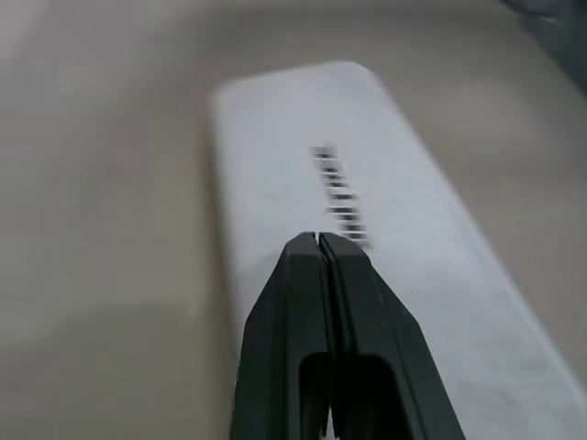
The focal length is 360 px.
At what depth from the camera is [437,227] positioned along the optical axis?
11.2 cm

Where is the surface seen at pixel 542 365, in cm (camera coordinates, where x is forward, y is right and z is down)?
(8.9, 6.2, 3.6)

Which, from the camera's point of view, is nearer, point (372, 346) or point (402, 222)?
point (372, 346)

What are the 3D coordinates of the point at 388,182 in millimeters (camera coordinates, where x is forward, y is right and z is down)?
(123, 32, -13)

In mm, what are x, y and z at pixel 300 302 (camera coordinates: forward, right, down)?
(66, 1, 15)

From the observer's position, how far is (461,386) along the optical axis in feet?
0.285

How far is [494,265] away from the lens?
106 mm

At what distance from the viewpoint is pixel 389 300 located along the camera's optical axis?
0.226ft

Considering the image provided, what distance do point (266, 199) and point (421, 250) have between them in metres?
0.052

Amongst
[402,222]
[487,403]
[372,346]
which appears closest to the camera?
[372,346]

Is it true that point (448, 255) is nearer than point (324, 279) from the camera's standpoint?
No

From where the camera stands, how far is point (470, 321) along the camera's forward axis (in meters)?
0.095

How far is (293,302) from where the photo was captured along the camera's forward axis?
65 mm

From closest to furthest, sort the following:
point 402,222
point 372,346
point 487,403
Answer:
point 372,346, point 487,403, point 402,222

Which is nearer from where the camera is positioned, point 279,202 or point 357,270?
point 357,270

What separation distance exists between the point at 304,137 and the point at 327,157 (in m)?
0.014

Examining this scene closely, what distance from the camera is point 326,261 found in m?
0.078

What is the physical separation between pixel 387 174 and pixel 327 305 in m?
0.071

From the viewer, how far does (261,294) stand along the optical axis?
7.0 cm

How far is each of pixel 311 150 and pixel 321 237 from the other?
5.3cm

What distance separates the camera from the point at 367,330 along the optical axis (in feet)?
0.201

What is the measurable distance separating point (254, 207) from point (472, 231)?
7.0 cm

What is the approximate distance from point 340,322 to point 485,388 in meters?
0.050
